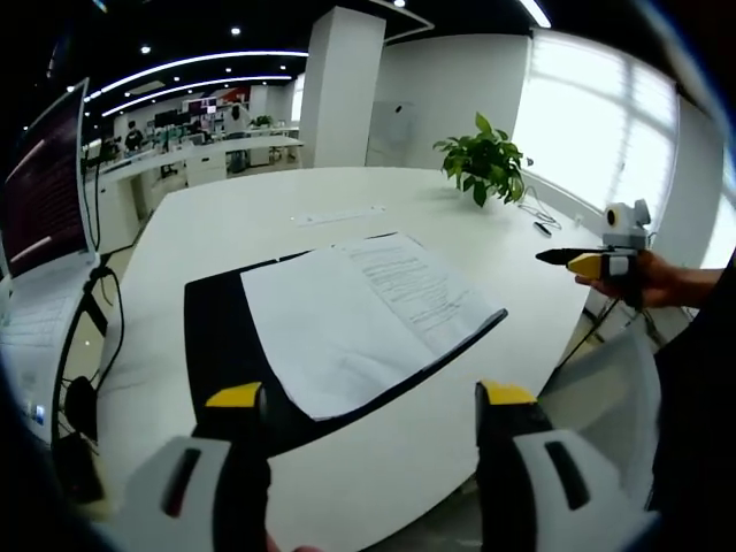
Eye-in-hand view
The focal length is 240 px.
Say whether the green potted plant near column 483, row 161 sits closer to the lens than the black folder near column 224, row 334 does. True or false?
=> false
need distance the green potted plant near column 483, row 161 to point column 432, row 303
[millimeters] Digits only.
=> 719
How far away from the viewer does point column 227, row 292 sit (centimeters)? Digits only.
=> 34.5
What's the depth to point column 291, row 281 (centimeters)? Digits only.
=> 38.6
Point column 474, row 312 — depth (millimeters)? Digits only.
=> 362
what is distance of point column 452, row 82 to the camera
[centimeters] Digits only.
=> 210.8
